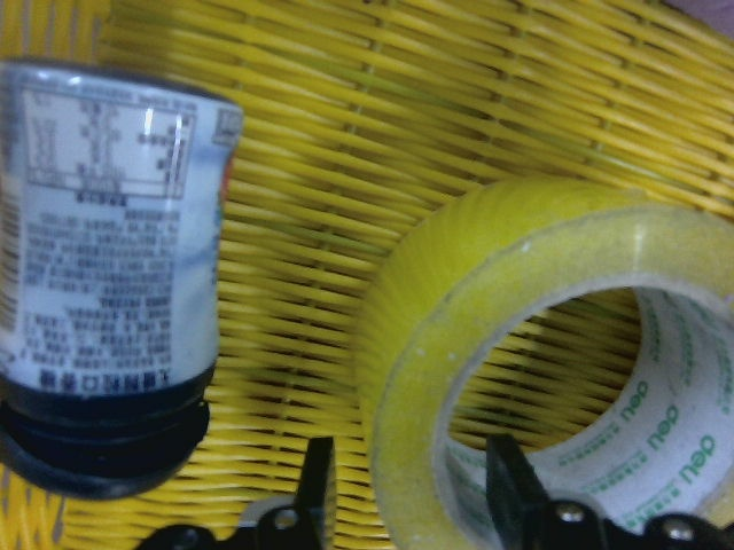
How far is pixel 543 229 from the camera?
10.9 centimetres

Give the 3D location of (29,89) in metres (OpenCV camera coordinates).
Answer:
(-0.059, -0.032, 0.092)

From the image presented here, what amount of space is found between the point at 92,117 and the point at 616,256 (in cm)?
10.4

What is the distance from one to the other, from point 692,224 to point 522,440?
10.3 centimetres

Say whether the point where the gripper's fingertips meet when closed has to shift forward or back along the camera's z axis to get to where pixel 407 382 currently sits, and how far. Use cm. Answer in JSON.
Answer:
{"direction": "back", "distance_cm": 4.3}

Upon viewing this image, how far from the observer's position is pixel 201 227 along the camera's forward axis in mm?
112

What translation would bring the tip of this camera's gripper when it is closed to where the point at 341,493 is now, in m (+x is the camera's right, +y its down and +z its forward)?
(-0.022, 0.018, 0.026)

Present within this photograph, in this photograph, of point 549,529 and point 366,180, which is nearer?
point 549,529

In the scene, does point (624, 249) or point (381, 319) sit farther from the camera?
point (381, 319)

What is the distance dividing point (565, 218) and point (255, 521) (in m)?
0.09

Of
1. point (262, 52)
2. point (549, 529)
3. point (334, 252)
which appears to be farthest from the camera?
point (334, 252)

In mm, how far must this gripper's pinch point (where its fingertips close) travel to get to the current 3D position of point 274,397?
48

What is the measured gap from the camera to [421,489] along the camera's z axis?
12.5 cm

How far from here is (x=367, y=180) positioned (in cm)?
15.3

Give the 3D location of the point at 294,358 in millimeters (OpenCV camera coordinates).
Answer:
(-24, 26, 167)

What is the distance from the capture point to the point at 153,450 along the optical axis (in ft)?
0.39

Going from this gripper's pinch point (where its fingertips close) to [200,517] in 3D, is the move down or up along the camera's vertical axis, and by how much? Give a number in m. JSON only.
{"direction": "down", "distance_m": 0.024}

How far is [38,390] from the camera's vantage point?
104mm

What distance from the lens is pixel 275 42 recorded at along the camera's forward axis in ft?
0.45

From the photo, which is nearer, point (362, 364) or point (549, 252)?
point (549, 252)

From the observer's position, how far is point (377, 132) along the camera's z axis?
149 mm

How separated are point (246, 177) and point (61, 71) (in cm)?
6.0

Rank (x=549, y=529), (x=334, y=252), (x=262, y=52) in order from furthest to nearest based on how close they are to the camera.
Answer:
(x=334, y=252), (x=262, y=52), (x=549, y=529)

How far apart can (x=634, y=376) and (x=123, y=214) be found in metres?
0.16

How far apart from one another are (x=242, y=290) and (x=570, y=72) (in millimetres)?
112

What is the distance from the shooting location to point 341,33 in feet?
0.46

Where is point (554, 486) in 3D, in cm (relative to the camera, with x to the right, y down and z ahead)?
(5.9, 6.8, 17.1)
